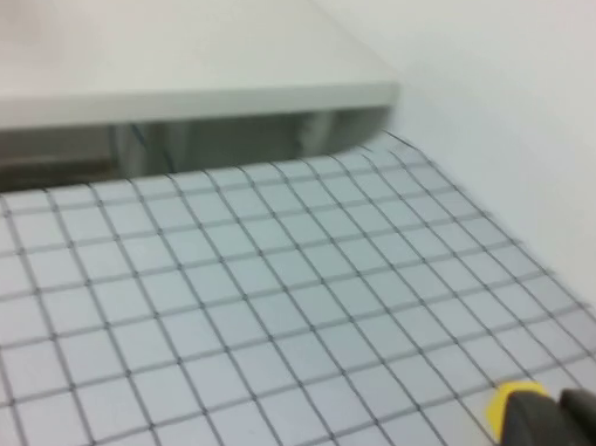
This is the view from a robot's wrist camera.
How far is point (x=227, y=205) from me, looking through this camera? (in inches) 25.0
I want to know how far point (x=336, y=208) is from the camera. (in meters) 0.671
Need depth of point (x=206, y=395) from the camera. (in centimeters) 47.8
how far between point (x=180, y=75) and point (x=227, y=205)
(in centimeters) 14.1
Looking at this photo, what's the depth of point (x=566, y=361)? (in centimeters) 58.4
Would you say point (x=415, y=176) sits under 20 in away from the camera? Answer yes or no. no
